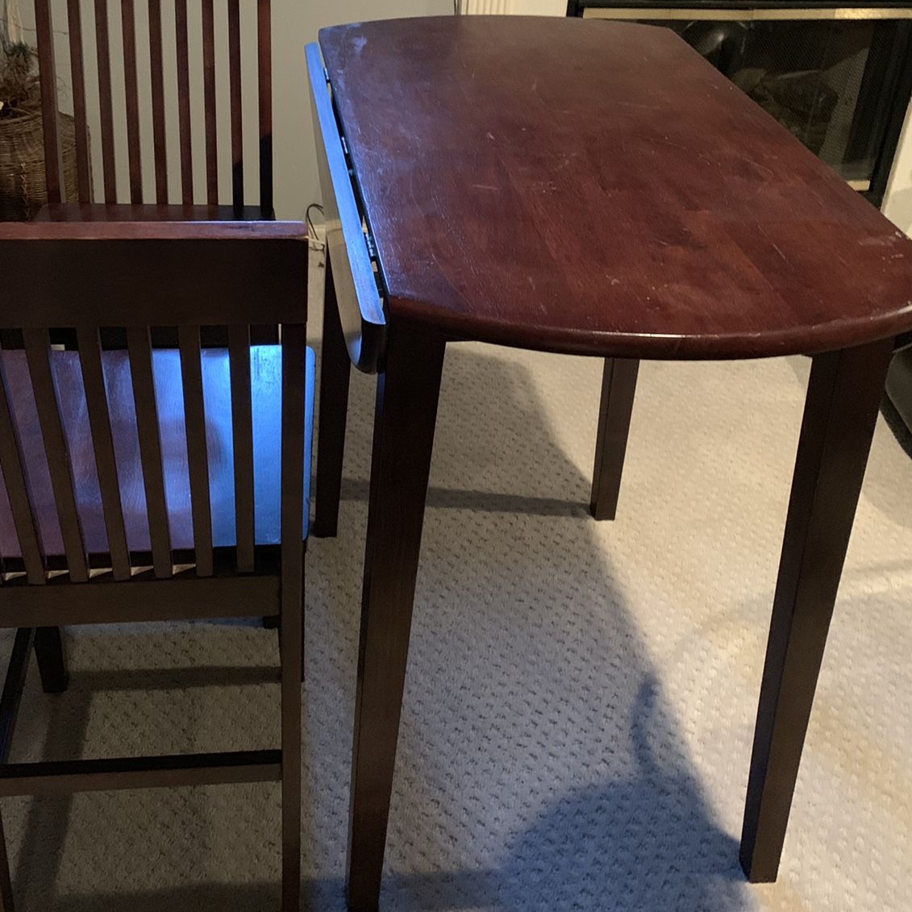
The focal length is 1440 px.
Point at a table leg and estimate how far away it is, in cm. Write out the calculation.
Position in the image: (389, 593)
Edges: (361, 909), (412, 329)
Span in pixels = sqrt((412 - 361)^2 + (909 - 329)^2) = 582 px
Real span: about 72.8 cm
Depth = focal length * real span / span in pixels = 1440 * 72.8 / 582 = 180.1 cm
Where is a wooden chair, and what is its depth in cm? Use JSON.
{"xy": [97, 470], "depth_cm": 169.1}
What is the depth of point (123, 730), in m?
2.27
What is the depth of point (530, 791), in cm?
220.6
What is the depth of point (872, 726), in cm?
232.0
